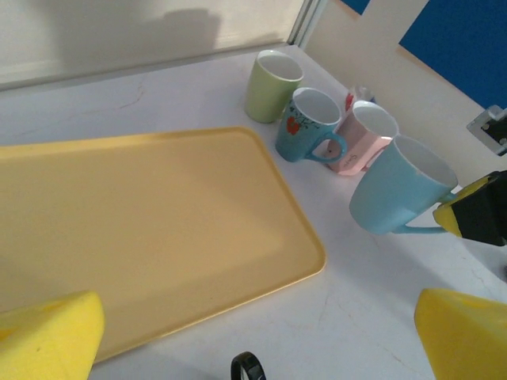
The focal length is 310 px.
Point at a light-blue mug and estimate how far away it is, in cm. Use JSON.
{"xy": [409, 178], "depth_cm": 32.0}
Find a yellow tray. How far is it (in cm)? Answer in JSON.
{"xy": [184, 226], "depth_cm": 39.2}
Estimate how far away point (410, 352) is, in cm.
38.8
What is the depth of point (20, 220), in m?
0.33
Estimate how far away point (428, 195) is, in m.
0.32
